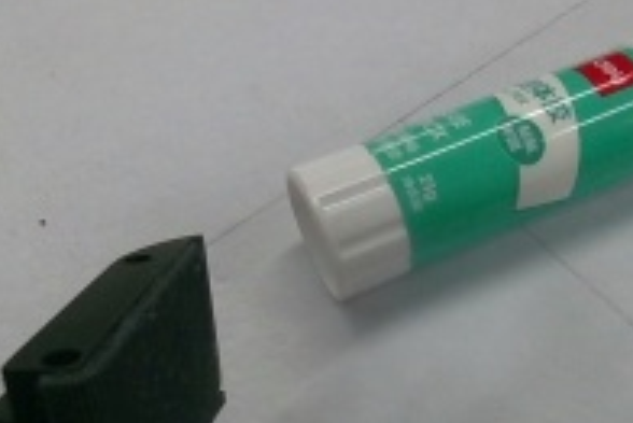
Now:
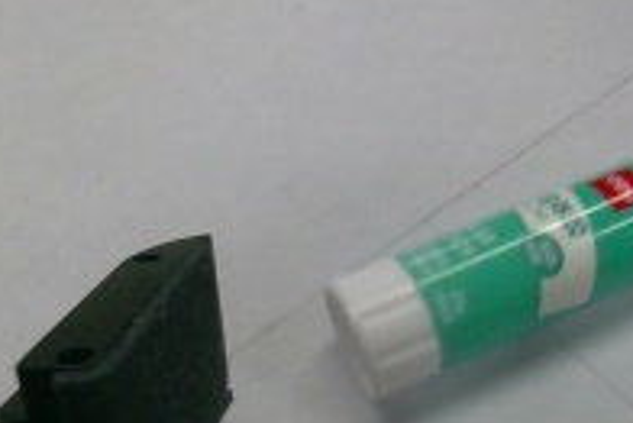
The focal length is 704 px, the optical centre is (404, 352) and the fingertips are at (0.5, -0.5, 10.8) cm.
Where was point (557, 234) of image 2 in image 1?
[537, 119]
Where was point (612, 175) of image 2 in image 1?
[600, 60]
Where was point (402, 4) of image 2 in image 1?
out of view
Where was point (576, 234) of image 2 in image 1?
[558, 120]
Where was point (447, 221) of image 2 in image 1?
[422, 114]
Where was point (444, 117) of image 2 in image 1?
[423, 14]
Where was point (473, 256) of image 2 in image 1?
[447, 143]
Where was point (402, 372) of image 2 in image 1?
[368, 266]
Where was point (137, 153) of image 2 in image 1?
[94, 50]
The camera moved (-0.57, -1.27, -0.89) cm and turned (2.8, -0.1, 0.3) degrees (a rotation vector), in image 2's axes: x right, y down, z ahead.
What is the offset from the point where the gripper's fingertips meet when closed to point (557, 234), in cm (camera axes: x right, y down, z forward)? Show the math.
Match in image 1: (537, 119)
Lens distortion: small
Corrected for the turn = (537, 119) rotated by (-2.8, 0.1, -0.3) degrees = (535, 156)
Disparity in y = 156 - 234 = -78 px
Pixels from centre = 156 - 352 = -196 px
Depth = (focal length * move down - pixels from centre * move ahead) / disparity = (704 * (-1.27) - (-196) * (-0.89)) / (-78) = (-894.08 - 174.44) / (-78) = -1068.52 / (-78) = 13.7 cm
Right of the camera = (x - centre x) * depth / focal length = (557 - 404) * 13.7 / 704 = 3.0 cm
Down from the camera = (y - centre y) * depth / focal length = (234 - 352) * 13.7 / 704 = -2.3 cm
From the fingertips = (right, down, depth) - fingertips = (3.0, -2.3, 13.7) - (0.5, -0.5, 10.8) = (2.5, -1.8, 2.9) cm
Between the fingers? no
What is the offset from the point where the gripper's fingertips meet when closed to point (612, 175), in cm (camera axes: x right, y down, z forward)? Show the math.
Match in image 1: (600, 60)
Lens distortion: small
Corrected for the turn = (600, 60) rotated by (-2.8, 0.1, -0.3) degrees = (596, 98)
Disparity in y = 98 - 175 = -77 px
Pixels from centre = 98 - 352 = -254 px
Depth = (focal length * move down - pixels from centre * move ahead) / disparity = (704 * (-1.27) - (-254) * (-0.89)) / (-77) = (-894.08 - 226.06) / (-77) = -1120.14 / (-77) = 14.5 cm
Right of the camera = (x - centre x) * depth / focal length = (612 - 404) * 14.5 / 704 = 4.3 cm
Down from the camera = (y - centre y) * depth / focal length = (175 - 352) * 14.5 / 704 = -3.6 cm
From the fingertips = (right, down, depth) - fingertips = (4.3, -3.6, 14.5) - (0.5, -0.5, 10.8) = (3.8, -3.1, 3.7) cm
Between the fingers? no
